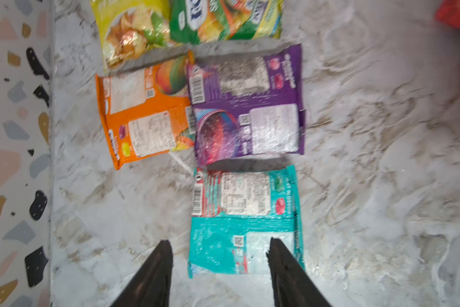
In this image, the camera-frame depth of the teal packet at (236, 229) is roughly 24cm.
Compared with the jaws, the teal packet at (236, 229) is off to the right.
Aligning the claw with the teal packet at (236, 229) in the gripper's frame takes 2cm right and 11cm down.
